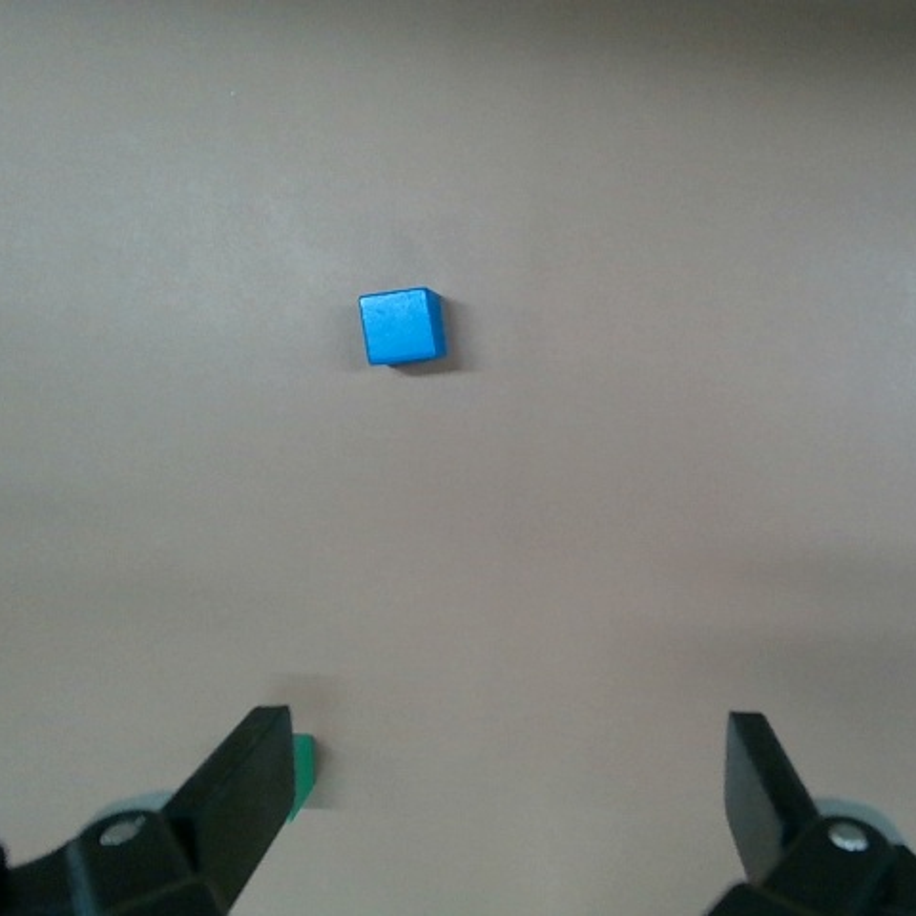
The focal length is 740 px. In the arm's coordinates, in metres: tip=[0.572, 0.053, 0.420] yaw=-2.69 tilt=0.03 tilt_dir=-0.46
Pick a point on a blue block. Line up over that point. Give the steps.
Blue block: at (401, 323)
Going straight down, the gripper lands at: (557, 488)
Offset right in the image ≈ -0.107 m
Offset up in the image ≈ 0.125 m
Image right, in the arm's axes = (cos(yaw), sin(yaw)) = (cos(-2.69), sin(-2.69)) = (-0.900, -0.436)
Image up, in the arm's axes = (-sin(yaw), cos(yaw)) = (0.436, -0.900)
Move = offset right × image right + offset up × image up = -0.107 × (-0.900, -0.436) + 0.125 × (0.436, -0.900) = (0.151, -0.066) m
New position = tip + move = (0.572, 0.053) + (0.151, -0.066) = (0.723, -0.013) m
Length of the move = √(0.151² + (-0.066)²) = 0.165 m
Already lined up (within 0.02 m)? 0.165 ≥ 0.02, so no
